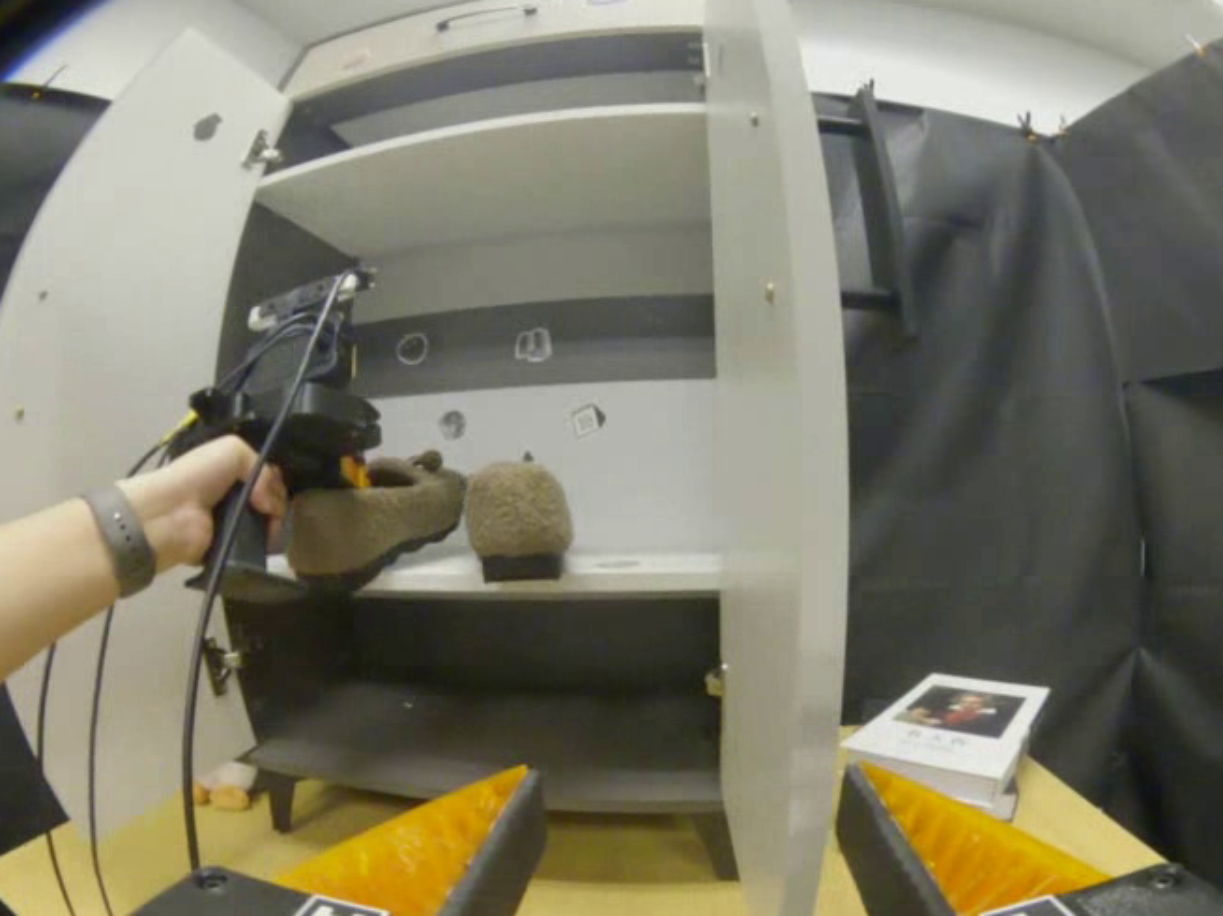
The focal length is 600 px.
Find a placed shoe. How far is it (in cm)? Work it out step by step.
Pixel: (518, 518)
Edge pixels: (466, 531), (569, 512)
Apparent span = sqrt((569 - 466)^2 + (531 - 512)^2) = 105 px
Physical span: about 6.8 cm
Distance = focal length * physical span / apparent span = 600 * 6.8 / 105 = 38.9 cm
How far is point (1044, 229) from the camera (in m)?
0.83
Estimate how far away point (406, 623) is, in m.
0.67
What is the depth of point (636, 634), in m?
0.67
